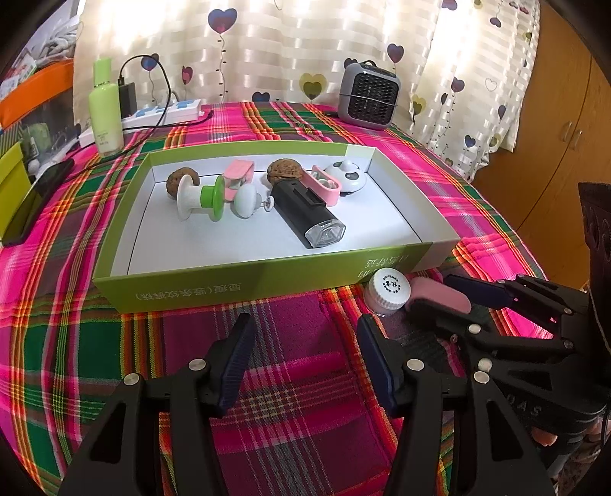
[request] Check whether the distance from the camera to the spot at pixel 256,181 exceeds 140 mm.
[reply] yes
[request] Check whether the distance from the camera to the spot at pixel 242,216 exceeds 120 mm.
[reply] yes
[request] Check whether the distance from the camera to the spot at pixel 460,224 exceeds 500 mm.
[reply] no
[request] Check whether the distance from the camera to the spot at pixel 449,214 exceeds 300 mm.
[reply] no
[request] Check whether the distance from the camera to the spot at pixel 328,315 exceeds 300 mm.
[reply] no
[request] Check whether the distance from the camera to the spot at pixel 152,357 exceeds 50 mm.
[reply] yes
